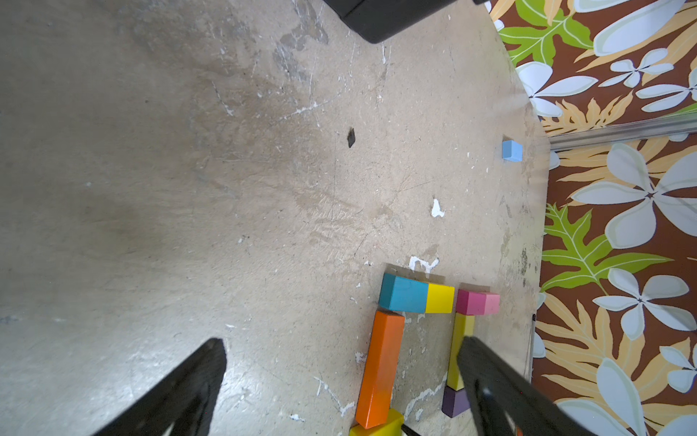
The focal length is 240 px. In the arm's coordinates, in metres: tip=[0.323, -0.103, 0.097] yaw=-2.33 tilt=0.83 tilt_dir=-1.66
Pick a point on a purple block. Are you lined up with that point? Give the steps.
Purple block: pixel (454, 402)
Spot straight below the gripper: (261, 297)
Gap right in the picture ≈ 0.244 m
Gap up in the picture ≈ -0.173 m
Picture right, in the arm's axes = (cos(yaw), sin(yaw)) = (cos(-2.33), sin(-2.33)) = (-0.688, -0.725)
Picture up, in the arm's axes = (-sin(yaw), cos(yaw)) = (0.725, -0.688)
Move = gap right · picture right + gap up · picture up = 0.244 · (-0.688, -0.725) + (-0.173) · (0.725, -0.688) = (-0.293, -0.058) m
Goal = tip + move = (0.323, -0.103) + (-0.293, -0.058) = (0.030, -0.161) m
Length of the move = √((-0.293)² + (-0.058)²) = 0.299 m
Lined up (within 0.02 m)? 0.299 ≥ 0.02, so no
